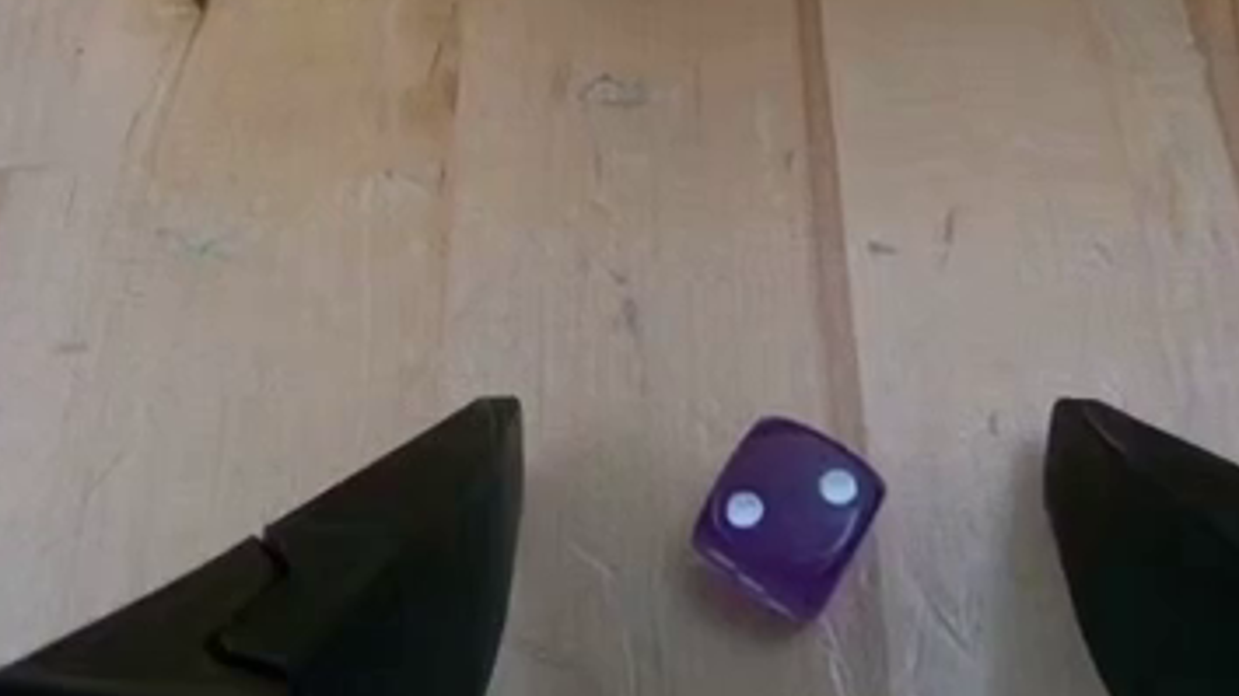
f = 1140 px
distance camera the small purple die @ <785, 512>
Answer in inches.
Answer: 3.9 in.
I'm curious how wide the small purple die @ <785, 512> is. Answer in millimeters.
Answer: 14 mm.
